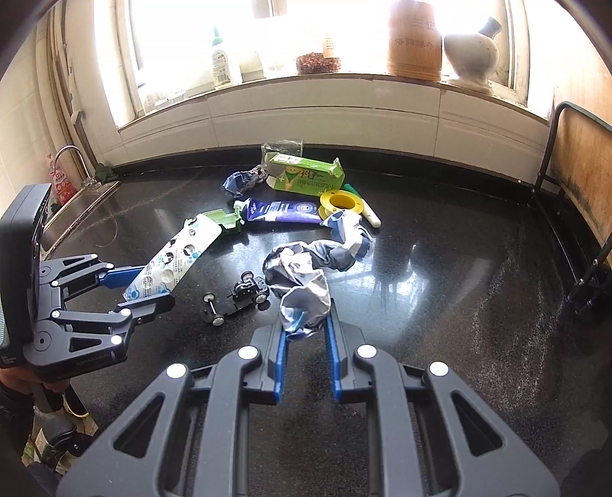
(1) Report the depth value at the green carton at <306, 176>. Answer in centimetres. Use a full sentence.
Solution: The photo places the green carton at <306, 176> at a depth of 33.3 centimeters.
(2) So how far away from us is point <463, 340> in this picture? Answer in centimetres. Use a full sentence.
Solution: Relative to the camera, point <463, 340> sits at a depth of 16.9 centimeters.
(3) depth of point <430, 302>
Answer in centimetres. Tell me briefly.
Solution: Point <430, 302> sits 20.4 centimeters from the camera.
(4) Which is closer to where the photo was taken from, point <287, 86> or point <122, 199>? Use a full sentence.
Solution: Between point <287, 86> and point <122, 199>, the one closer to the camera is point <287, 86>.
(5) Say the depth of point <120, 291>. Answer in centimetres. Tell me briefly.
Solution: The scene depth at point <120, 291> is 25.0 centimeters.
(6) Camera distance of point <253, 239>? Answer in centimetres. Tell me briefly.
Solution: Point <253, 239> has a depth from the camera of 29.3 centimeters.
